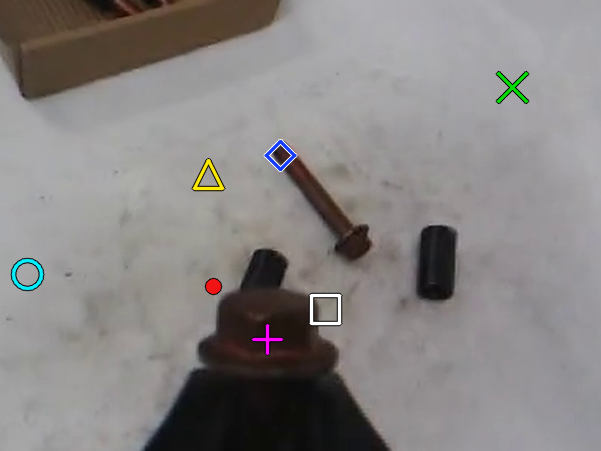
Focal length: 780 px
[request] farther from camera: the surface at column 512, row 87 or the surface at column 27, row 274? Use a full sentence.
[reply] As for the surface at column 512, row 87 and the surface at column 27, row 274, the farther away is the surface at column 512, row 87.
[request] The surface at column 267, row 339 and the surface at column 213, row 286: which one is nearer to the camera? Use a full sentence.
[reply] Of the surface at column 267, row 339 and the surface at column 213, row 286, the shallower in depth is the surface at column 267, row 339.
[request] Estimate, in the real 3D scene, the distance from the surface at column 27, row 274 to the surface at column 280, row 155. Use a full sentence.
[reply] The distance from the surface at column 27, row 274 to the surface at column 280, row 155 is 13.9 cm.
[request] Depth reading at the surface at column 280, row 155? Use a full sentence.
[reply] Relative to the camera, the surface at column 280, row 155 sits at a depth of 40.3 cm.
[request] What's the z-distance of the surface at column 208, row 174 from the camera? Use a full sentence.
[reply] The range from the camera to the surface at column 208, row 174 is 39.5 cm.
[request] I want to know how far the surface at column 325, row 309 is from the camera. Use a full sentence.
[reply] The surface at column 325, row 309 lies at roughly 37.2 cm from the camera.
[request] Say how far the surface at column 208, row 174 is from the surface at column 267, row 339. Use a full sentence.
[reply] The Euclidean distance from the surface at column 208, row 174 to the surface at column 267, row 339 measures 29.4 cm.
